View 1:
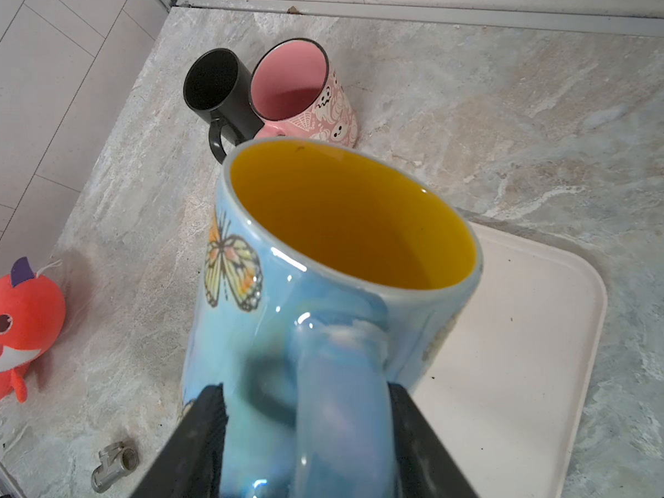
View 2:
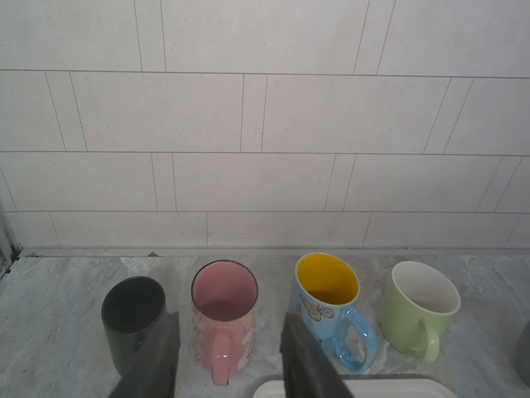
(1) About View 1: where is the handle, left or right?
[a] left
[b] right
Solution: a
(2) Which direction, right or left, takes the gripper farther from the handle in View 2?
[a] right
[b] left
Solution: b
